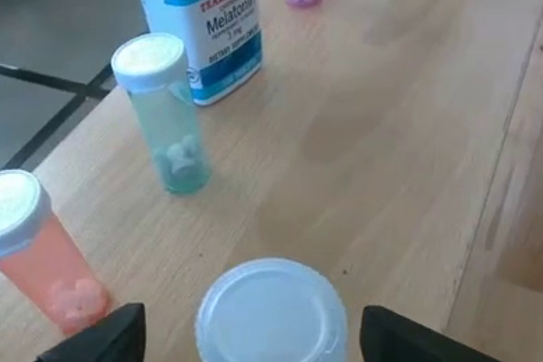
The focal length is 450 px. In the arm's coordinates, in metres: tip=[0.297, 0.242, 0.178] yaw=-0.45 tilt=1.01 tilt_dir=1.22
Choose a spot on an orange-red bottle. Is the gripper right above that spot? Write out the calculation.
Orange-red bottle: pixel (31, 254)
Spot straight below the gripper: (263, 327)
Error right in the image ≈ -0.065 m
Error up in the image ≈ 0.025 m
Image right, in the arm's axes = (cos(yaw), sin(yaw)) = (cos(-0.45), sin(-0.45)) = (0.900, -0.435)
Image up, in the arm's axes = (-sin(yaw), cos(yaw)) = (0.435, 0.900)
Move = error right × image right + error up × image up = -0.065 × (0.900, -0.435) + 0.025 × (0.435, 0.900) = (-0.048, 0.051) m
Target = tip + move = (0.297, 0.242) + (-0.048, 0.051) = (0.249, 0.293) m
Distance to move = √((-0.048)² + 0.051²) = 0.070 m
Lined up (within 0.02 m)? 0.070 ≥ 0.02, so no
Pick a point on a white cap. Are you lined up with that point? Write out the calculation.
White cap: pixel (270, 357)
Spot straight below the gripper: (263, 327)
Error right in the image ≈ 0.002 m
Error up in the image ≈ -0.014 m
Image right, in the arm's axes = (cos(yaw), sin(yaw)) = (cos(-0.45), sin(-0.45)) = (0.900, -0.435)
Image up, in the arm's axes = (-sin(yaw), cos(yaw)) = (0.435, 0.900)
Move = error right × image right + error up × image up = 0.002 × (0.900, -0.435) + (-0.014) × (0.435, 0.900) = (-0.004, -0.013) m
Target = tip + move = (0.297, 0.242) + (-0.004, -0.013) = (0.293, 0.229) m
Distance to move = √((-0.004)² + (-0.013)²) = 0.014 m
Lined up (within 0.02 m)? 0.014 < 0.02, so yes
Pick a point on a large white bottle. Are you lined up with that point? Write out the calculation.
Large white bottle: pixel (210, 45)
Spot straight below the gripper: (263, 327)
Error right in the image ≈ -0.016 m
Error up in the image ≈ 0.150 m
Image right, in the arm's axes = (cos(yaw), sin(yaw)) = (cos(-0.45), sin(-0.45)) = (0.900, -0.435)
Image up, in the arm's axes = (-sin(yaw), cos(yaw)) = (0.435, 0.900)
Move = error right × image right + error up × image up = -0.016 × (0.900, -0.435) + 0.150 × (0.435, 0.900) = (0.051, 0.142) m
Target = tip + move = (0.297, 0.242) + (0.051, 0.142) = (0.348, 0.384) m
Distance to move = √(0.051² + 0.142²) = 0.151 m
Lined up (within 0.02 m)? 0.151 ≥ 0.02, so no
